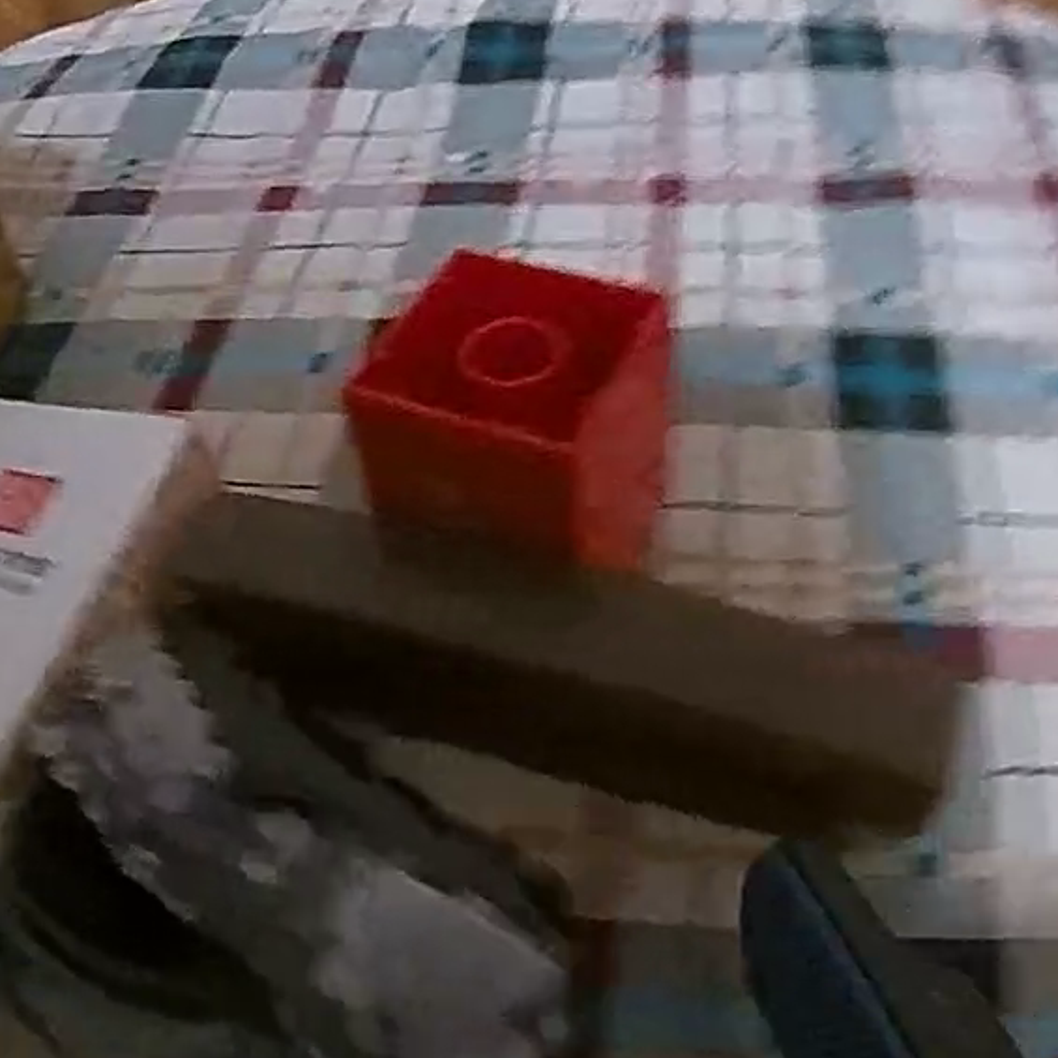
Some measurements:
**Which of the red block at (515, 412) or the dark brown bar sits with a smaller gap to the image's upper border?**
The red block

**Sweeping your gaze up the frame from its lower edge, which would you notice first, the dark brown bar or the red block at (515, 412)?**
The dark brown bar

